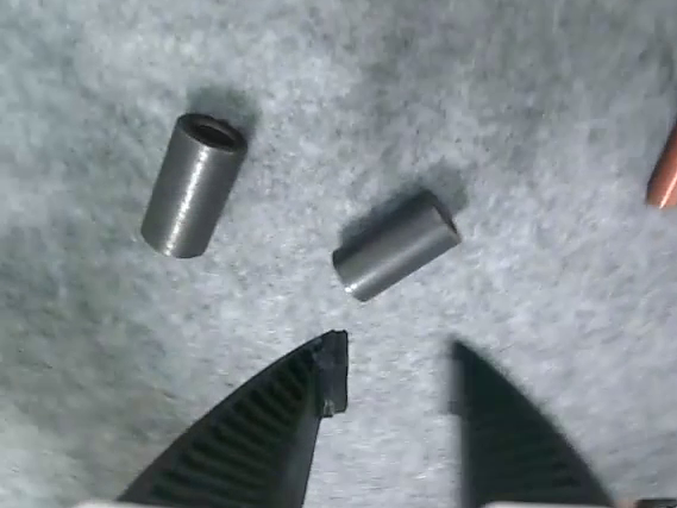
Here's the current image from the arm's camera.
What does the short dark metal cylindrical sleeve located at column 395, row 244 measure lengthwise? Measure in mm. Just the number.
38
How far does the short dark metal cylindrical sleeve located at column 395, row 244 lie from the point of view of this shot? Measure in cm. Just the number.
15.8
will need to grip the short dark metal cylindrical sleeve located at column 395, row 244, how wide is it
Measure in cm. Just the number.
1.7
